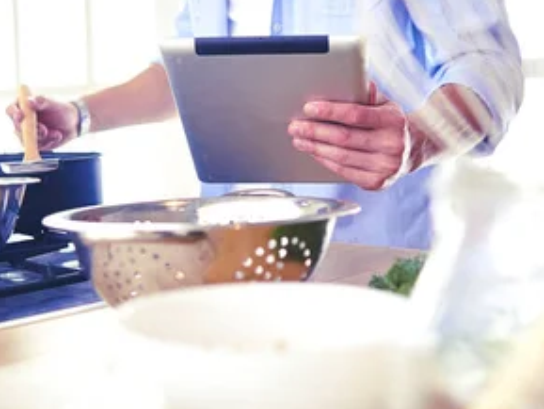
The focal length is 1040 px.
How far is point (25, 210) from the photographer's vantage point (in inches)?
46.9

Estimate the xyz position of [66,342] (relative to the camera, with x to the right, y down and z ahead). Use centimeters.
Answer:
(-15, 10, 77)

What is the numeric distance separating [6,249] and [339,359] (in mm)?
794

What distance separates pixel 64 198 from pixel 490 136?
58cm

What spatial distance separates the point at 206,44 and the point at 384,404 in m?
0.82

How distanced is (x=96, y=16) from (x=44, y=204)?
1.96 metres

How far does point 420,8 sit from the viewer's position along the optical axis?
1.41 metres

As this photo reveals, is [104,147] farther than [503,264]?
Yes

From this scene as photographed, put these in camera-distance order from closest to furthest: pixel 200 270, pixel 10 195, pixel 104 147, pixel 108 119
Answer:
1. pixel 200 270
2. pixel 10 195
3. pixel 108 119
4. pixel 104 147

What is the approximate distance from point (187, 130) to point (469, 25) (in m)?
0.42

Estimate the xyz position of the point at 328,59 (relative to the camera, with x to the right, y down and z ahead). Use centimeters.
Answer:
(6, -16, 115)

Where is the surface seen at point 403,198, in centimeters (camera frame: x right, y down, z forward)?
(20, -1, 162)

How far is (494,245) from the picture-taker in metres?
0.37

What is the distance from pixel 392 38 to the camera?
4.79 feet

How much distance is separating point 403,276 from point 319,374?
1.22 feet

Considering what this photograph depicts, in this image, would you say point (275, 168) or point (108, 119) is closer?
point (275, 168)

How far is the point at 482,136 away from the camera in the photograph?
53.8 inches

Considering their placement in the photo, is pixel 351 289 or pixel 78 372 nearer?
pixel 78 372

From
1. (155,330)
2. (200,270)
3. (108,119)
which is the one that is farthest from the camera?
(108,119)

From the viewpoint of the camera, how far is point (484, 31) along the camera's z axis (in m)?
1.45

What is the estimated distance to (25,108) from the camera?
1267mm

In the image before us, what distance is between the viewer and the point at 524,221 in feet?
1.17

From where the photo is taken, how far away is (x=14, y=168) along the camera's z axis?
1.13 metres
